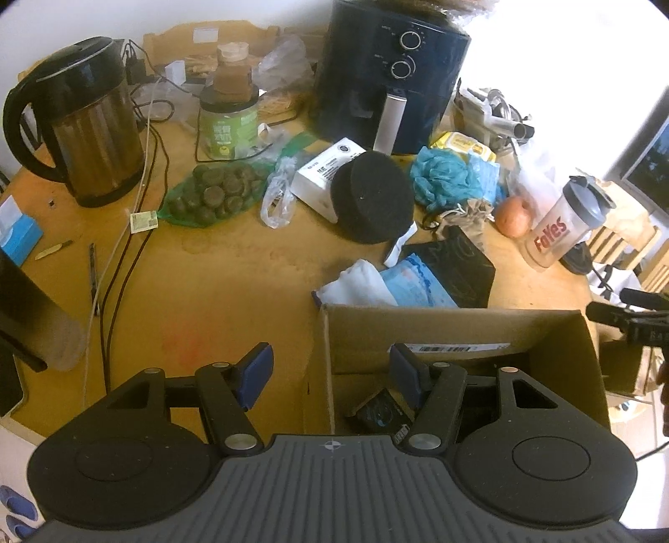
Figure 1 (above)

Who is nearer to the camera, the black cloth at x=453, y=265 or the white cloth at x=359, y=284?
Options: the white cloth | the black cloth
the white cloth
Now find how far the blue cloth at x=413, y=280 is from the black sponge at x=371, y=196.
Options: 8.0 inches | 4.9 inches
4.9 inches
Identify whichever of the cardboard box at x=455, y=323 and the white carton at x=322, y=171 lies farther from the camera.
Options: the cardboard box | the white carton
the white carton
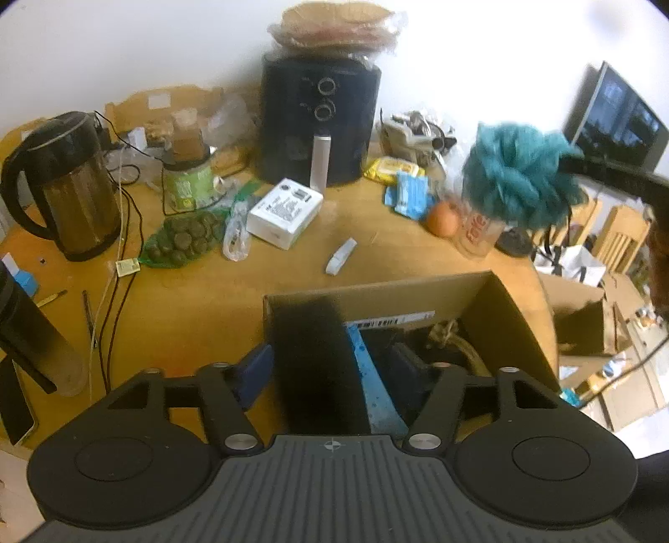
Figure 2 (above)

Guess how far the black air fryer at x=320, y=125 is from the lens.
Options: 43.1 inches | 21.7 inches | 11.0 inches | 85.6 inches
21.7 inches
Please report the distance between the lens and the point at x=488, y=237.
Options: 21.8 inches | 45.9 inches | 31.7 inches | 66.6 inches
21.8 inches
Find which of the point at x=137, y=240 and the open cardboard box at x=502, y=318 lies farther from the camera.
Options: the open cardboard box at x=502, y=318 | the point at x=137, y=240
the point at x=137, y=240
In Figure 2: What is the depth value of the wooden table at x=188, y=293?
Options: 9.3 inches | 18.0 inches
18.0 inches
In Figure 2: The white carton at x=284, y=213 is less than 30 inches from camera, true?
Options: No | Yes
Yes
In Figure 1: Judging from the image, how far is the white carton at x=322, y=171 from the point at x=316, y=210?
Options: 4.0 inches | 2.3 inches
2.3 inches
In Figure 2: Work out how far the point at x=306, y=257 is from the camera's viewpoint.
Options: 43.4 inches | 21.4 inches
21.4 inches
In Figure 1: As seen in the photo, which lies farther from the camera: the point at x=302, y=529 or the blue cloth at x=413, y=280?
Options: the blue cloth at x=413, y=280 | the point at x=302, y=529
the blue cloth at x=413, y=280
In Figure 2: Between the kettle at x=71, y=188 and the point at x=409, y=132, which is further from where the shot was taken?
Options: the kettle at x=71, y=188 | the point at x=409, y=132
the point at x=409, y=132
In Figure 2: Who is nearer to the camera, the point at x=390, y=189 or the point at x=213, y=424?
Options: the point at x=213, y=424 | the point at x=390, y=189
the point at x=213, y=424
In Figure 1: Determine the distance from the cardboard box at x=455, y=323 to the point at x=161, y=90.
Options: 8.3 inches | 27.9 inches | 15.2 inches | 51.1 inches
27.9 inches
